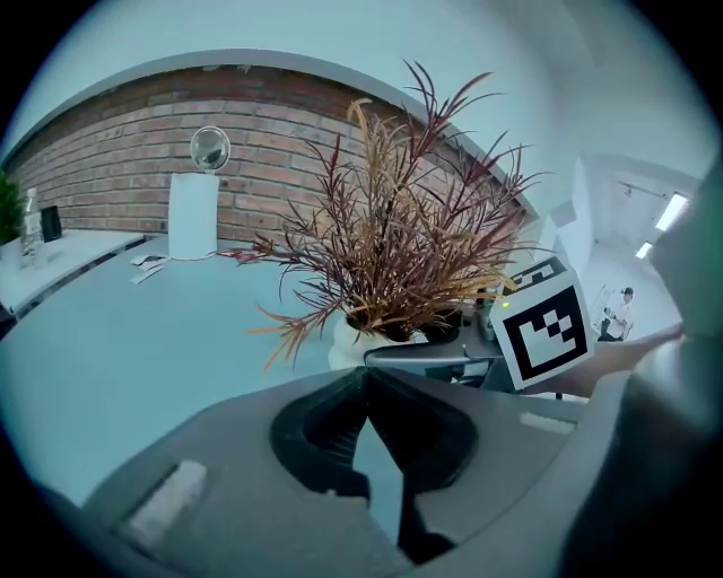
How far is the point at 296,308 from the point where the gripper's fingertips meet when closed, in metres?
0.224

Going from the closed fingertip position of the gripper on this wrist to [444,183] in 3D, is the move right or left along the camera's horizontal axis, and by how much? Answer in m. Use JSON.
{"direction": "right", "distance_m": 0.376}

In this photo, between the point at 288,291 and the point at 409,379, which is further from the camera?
the point at 288,291

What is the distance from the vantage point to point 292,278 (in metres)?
0.395

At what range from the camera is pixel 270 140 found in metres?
0.434

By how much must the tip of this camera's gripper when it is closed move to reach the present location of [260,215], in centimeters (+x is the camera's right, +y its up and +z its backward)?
(-37.8, 31.4, -42.7)

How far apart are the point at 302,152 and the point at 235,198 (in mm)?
284

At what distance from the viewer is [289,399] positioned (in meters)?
0.063

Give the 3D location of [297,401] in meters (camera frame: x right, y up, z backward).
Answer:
(-0.028, -0.049, -0.062)

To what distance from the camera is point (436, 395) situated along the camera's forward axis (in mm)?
65

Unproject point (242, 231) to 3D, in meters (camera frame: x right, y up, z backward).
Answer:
(-0.444, 0.203, -0.538)

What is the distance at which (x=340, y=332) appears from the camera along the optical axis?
17.3cm

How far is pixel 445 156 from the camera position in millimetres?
632

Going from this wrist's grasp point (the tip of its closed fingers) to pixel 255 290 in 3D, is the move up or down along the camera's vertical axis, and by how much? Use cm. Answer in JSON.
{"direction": "up", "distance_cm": 4.6}

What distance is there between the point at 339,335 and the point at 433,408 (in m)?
0.127

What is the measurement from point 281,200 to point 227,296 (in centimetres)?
43.2

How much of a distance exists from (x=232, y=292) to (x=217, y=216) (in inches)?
17.37

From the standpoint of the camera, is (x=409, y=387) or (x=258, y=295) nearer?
(x=409, y=387)

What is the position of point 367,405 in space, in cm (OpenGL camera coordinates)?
(0.3, -7.9, -10.0)

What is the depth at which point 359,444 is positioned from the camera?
12.6cm

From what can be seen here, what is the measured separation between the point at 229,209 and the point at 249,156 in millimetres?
199

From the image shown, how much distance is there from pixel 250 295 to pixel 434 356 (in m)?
0.319

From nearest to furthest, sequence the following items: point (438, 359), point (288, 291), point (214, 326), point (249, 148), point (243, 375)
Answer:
1. point (438, 359)
2. point (243, 375)
3. point (214, 326)
4. point (288, 291)
5. point (249, 148)

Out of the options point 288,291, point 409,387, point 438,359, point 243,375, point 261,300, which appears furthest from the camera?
point 288,291

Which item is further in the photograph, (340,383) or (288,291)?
(288,291)

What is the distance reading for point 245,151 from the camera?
423 millimetres

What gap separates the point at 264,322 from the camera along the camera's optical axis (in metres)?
0.239
